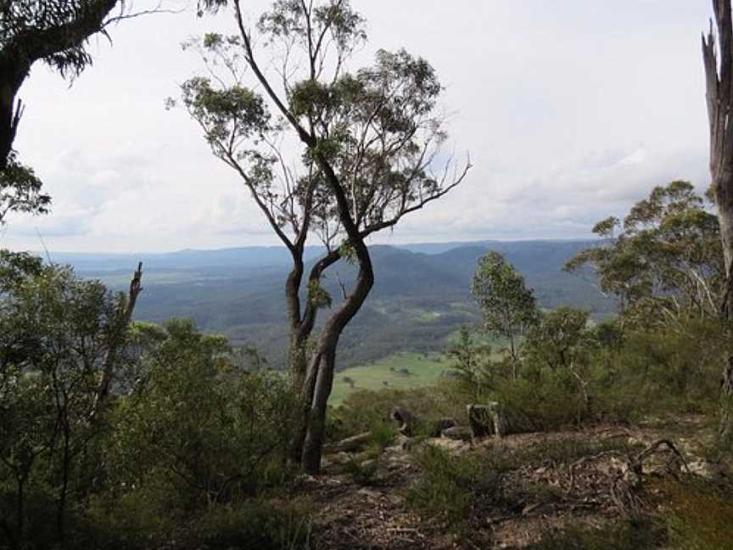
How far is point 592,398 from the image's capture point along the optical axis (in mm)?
10008

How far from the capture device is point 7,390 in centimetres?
501

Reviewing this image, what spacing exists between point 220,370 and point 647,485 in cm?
530

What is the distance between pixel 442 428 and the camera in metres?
12.3

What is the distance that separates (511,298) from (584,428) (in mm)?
6775

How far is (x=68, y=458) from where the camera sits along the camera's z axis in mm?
5645

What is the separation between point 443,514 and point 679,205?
957 inches

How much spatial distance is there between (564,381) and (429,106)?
21.3ft

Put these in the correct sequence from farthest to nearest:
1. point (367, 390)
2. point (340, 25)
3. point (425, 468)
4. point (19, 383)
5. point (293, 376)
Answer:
point (367, 390), point (340, 25), point (293, 376), point (425, 468), point (19, 383)

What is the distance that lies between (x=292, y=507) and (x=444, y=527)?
1705 mm

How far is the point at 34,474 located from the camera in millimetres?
5555

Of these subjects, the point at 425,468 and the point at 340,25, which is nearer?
the point at 425,468

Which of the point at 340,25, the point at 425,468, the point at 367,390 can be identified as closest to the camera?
the point at 425,468

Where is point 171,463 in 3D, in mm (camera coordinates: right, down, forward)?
(-2347, 2276, 6613)

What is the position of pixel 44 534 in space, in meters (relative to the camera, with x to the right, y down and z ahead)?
(-3.18, 2.56, 5.43)

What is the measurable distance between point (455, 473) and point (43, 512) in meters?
4.27

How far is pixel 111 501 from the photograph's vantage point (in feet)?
20.5

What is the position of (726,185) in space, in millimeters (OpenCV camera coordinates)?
(4611, -1146, 7023)

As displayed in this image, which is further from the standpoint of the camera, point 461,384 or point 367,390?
point 367,390

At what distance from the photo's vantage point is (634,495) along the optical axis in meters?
5.34

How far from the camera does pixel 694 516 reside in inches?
151

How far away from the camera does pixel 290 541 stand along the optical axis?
562 centimetres

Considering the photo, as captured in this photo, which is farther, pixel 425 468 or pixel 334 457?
pixel 334 457
